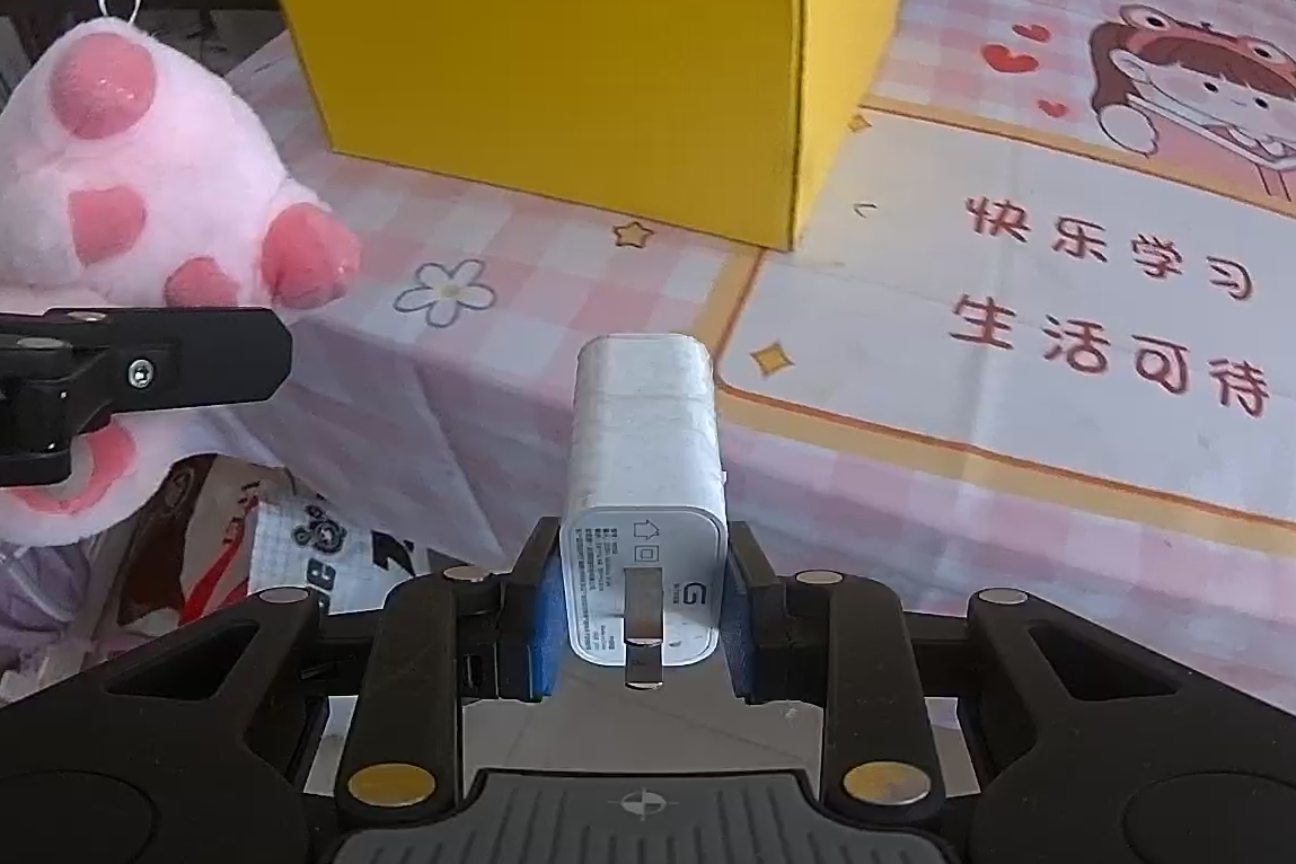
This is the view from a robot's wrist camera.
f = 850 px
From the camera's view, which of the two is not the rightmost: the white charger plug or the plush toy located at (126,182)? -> the plush toy
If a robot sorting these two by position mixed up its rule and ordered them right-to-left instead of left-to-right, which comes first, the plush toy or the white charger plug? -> the white charger plug
